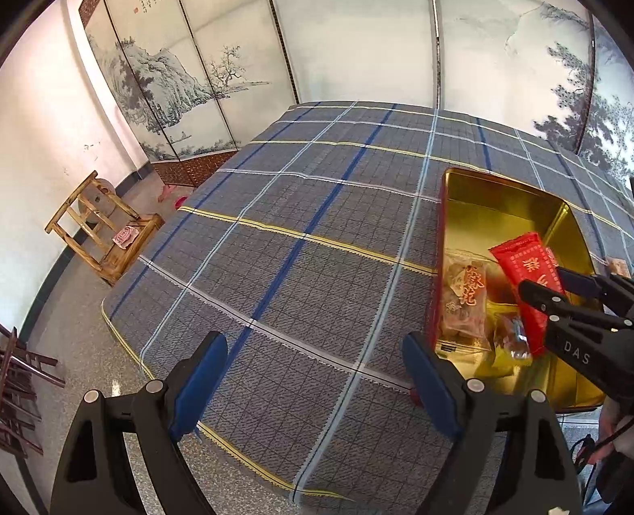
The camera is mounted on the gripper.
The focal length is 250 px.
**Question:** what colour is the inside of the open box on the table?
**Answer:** It's gold.

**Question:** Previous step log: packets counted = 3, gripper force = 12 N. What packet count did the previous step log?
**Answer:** It logged 3 packets.

**Question:** I'd like the distance from the camera to the spot at pixel (452, 284). Use cm.
**Answer:** 18.2 cm from the camera.

**Question:** How far from the camera would you say the gold tin at (499, 203) is? Use cm.
**Answer:** Depth: 23.9 cm.

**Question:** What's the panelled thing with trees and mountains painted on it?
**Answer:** It's a folding screen.

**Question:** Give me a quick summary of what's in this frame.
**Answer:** A robot's black grippers reach over a cloth-covered table with an open container of wrapped packets, with chairs and a painted folding screen behind.

